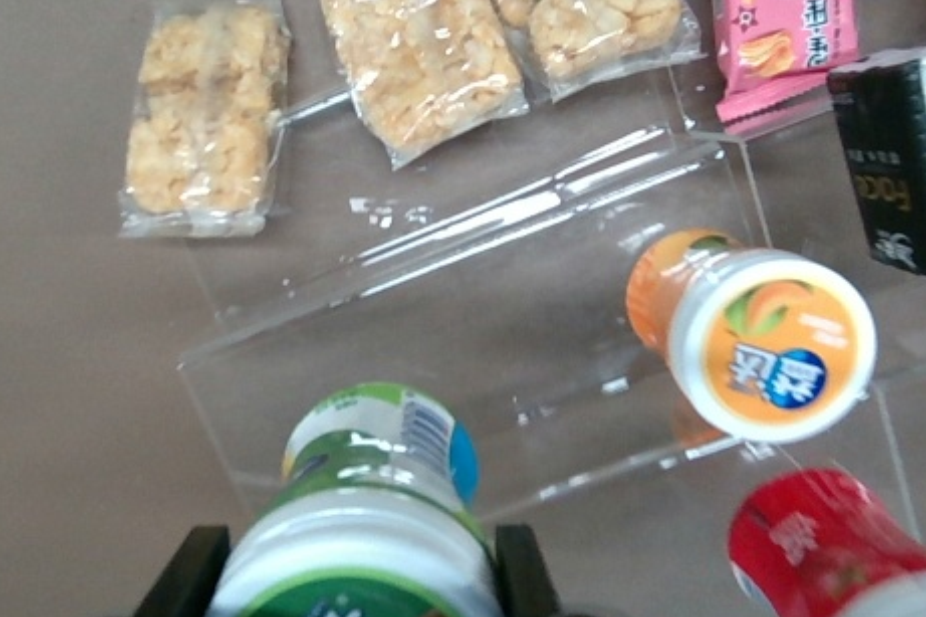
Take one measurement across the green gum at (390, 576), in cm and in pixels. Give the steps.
True size ≈ 4.6 cm
Edges: (219, 576), (493, 576)
Size in the image = 493 - 219 = 274 px
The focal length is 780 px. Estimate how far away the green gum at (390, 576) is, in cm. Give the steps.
Depth = focal length × true size / size in the image = 780 × 4.6 / 274 = 13.1 cm
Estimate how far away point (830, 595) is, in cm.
19.2
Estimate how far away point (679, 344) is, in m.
0.23
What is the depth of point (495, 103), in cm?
32.3
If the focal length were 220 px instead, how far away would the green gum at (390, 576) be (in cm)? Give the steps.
Depth = focal length × true size / size in the image = 220 × 4.6 / 274 = 3.7 cm
